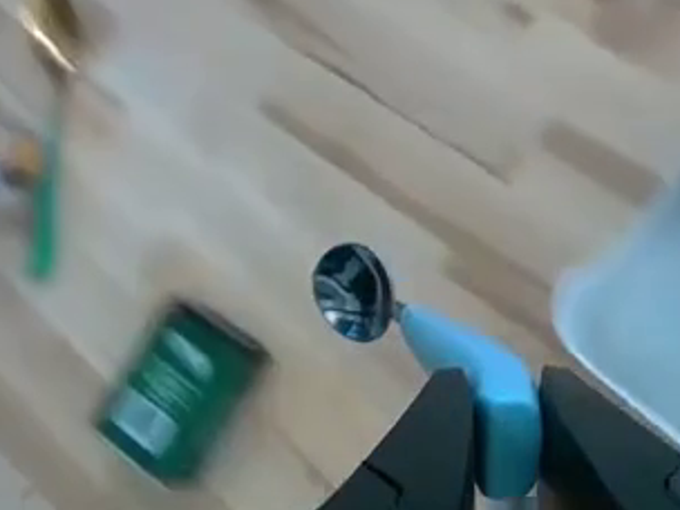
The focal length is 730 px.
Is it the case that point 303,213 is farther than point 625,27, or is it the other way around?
point 303,213

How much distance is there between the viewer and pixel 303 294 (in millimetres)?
403

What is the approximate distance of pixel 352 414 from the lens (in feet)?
1.222

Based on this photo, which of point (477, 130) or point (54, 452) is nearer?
point (477, 130)

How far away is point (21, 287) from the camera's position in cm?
48.4

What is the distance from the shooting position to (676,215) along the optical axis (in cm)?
32.6

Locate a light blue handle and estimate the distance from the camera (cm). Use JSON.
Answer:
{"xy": [484, 392], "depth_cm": 9.5}

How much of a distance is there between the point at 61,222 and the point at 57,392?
0.107m

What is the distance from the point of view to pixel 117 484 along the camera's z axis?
418mm

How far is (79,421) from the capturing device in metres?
0.439

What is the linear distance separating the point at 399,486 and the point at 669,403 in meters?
0.280

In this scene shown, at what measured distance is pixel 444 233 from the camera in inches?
14.89

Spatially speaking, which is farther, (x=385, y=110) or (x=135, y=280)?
(x=135, y=280)

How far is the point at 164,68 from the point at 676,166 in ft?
1.046

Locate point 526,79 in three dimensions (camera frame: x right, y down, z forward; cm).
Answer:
(10.0, -9.4, 38.3)

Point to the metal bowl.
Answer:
[350, 291]

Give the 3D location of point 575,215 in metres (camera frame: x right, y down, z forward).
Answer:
(0.118, -0.020, 0.352)

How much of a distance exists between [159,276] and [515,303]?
21.1 cm

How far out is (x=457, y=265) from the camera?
37.1cm
